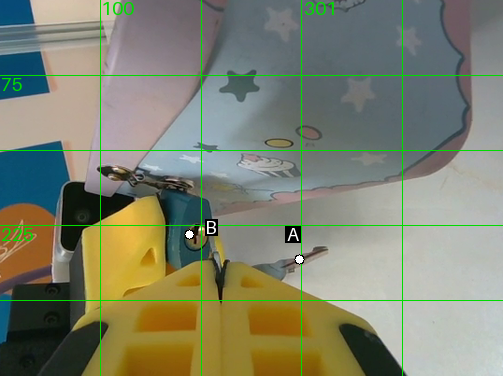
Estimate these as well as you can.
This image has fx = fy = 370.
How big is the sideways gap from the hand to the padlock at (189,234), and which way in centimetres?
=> 1.0 to the left
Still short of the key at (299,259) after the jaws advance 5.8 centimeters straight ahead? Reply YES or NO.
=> YES
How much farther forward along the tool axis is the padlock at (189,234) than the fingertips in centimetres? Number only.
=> 2.3
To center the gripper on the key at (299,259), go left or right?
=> right
